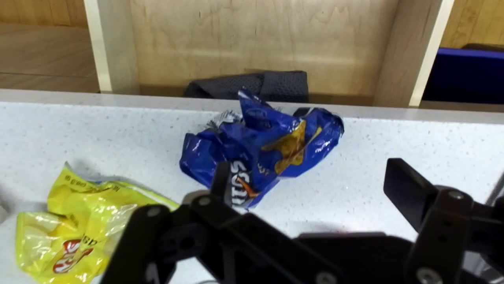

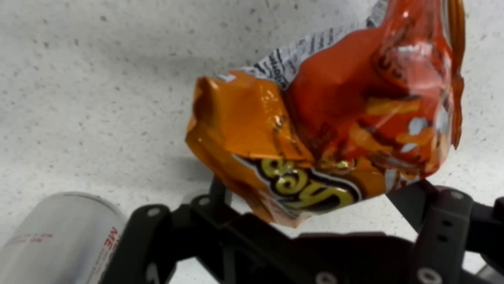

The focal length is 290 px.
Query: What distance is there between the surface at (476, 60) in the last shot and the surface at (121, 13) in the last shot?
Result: about 6.5 inches
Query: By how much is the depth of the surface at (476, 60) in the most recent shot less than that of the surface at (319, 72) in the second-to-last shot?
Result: 10.5 inches
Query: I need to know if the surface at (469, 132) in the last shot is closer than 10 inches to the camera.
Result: yes
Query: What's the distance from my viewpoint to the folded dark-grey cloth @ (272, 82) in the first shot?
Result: about 14.7 inches
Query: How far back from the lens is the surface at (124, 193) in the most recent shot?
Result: about 7.0 inches
